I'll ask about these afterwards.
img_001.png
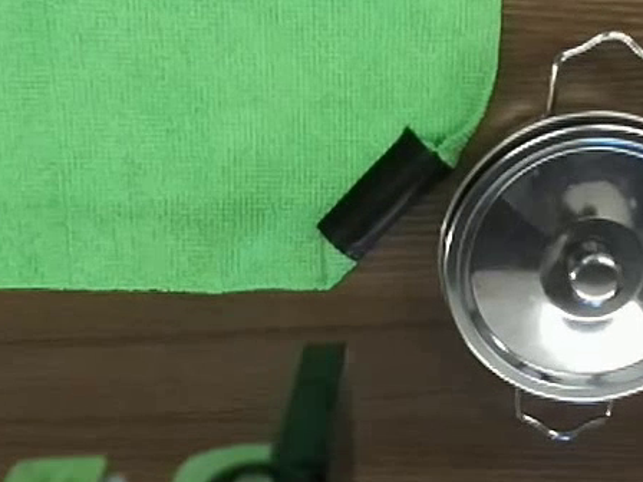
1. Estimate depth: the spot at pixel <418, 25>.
35.8 cm.
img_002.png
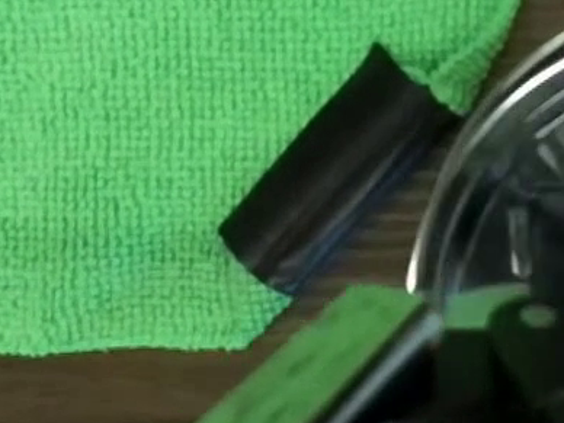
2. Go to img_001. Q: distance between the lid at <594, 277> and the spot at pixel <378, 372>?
They're about 9.1 cm apart.
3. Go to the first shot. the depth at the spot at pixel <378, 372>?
Estimated at 39.8 cm.
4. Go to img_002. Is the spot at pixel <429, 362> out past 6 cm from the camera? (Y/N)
Y
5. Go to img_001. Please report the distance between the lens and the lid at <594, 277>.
Roughly 35.9 cm from the viewpoint.
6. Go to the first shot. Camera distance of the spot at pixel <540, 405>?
The camera is 39.9 cm from the spot at pixel <540, 405>.
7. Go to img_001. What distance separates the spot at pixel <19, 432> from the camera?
The camera is 41.9 cm from the spot at pixel <19, 432>.
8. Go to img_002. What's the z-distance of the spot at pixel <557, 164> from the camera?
18.0 cm, roughly.
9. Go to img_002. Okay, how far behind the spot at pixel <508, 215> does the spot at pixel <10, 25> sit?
Around 3.4 cm deeper.
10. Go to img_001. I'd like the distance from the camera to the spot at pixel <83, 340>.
40.4 cm, roughly.
